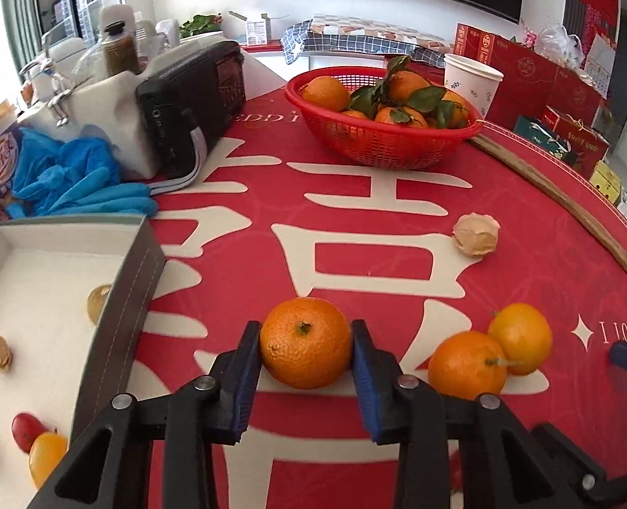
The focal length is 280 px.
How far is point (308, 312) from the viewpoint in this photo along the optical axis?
0.104 metres

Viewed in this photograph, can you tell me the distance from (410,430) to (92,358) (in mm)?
115

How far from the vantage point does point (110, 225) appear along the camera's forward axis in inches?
5.18

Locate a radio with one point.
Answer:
[192, 106]

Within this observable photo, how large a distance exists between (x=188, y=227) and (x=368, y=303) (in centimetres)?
12.2

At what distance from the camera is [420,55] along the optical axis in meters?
1.064

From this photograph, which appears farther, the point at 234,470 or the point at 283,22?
the point at 283,22

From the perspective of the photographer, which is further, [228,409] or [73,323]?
[73,323]

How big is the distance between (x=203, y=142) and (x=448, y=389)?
0.200 metres

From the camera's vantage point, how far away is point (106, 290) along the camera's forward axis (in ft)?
0.359

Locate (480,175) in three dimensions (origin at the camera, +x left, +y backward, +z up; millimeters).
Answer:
(-152, -217, 72)

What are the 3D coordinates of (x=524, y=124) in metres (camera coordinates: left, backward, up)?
(-0.905, -0.856, 0.558)

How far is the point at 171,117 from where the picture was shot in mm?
159

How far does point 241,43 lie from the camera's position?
1282 mm

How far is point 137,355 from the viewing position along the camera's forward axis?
0.381 feet

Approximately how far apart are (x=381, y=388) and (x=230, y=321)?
0.272 ft

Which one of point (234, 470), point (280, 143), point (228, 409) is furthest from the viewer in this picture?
point (280, 143)

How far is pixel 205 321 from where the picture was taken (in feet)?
0.429
